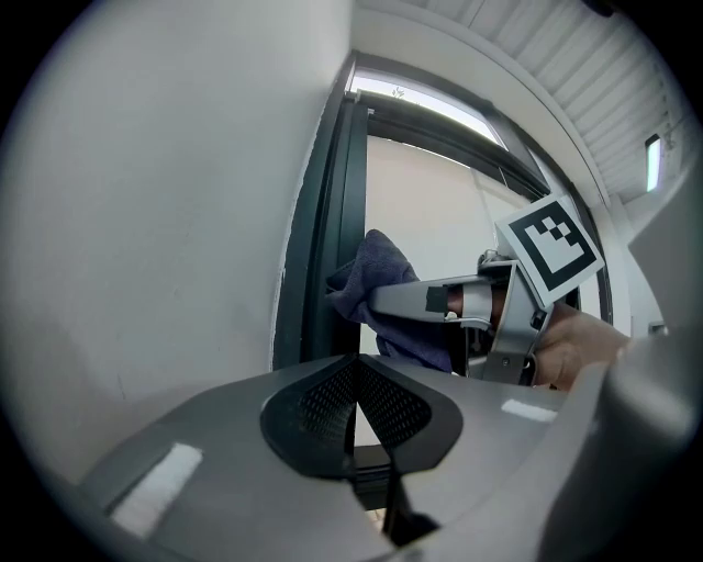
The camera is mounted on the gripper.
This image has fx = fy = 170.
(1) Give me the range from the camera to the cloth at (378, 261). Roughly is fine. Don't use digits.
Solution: Fifteen centimetres
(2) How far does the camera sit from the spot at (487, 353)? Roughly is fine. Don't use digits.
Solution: Ten centimetres
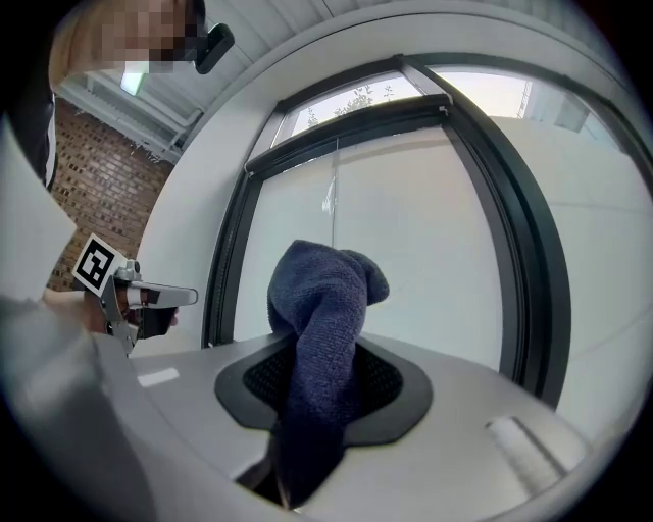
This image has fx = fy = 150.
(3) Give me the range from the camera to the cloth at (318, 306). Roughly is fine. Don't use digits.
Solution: Nine centimetres
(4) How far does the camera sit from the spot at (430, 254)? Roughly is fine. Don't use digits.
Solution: Thirty centimetres
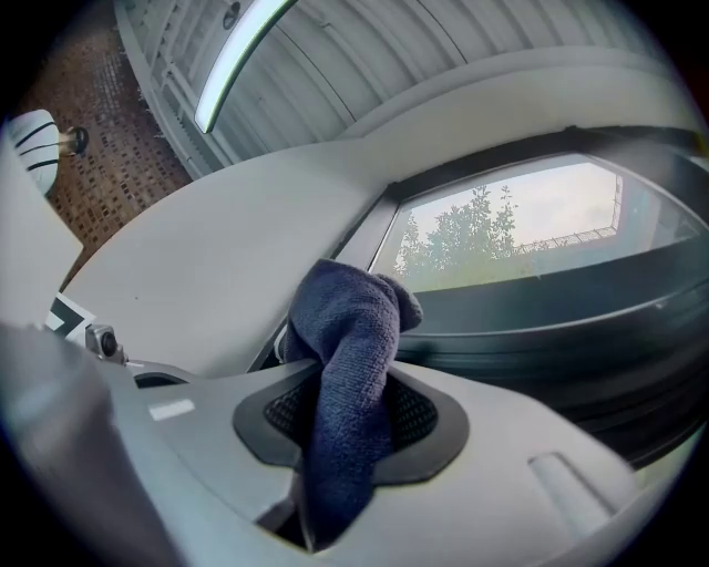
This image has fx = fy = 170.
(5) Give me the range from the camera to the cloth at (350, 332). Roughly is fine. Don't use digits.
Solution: Nine centimetres
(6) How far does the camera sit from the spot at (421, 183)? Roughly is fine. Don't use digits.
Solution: Seventy-one centimetres
